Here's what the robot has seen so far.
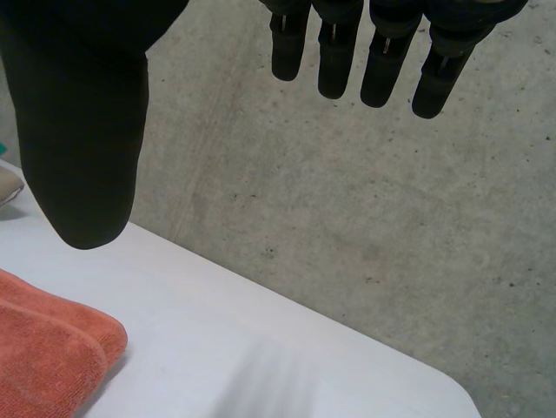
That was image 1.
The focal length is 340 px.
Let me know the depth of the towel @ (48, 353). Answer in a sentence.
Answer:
Its depth is about 29.3 cm.
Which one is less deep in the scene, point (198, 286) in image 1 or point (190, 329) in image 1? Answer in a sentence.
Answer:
The closer one is point (190, 329) in image 1.
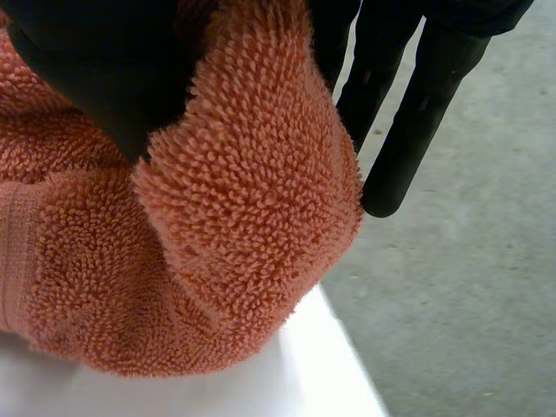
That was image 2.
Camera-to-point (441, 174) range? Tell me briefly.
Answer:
Roughly 49.4 cm from the viewpoint.
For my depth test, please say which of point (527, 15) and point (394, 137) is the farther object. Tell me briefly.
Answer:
Farther: point (527, 15)
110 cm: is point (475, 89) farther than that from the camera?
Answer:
No
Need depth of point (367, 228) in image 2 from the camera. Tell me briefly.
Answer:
Estimated at 50.2 cm.
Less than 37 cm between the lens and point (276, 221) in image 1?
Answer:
No
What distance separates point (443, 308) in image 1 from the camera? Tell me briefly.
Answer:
Around 64.6 cm.
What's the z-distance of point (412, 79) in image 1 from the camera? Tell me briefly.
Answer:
61.3 cm.
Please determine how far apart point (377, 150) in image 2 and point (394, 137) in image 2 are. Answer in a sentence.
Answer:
I'd say 36.5 cm.
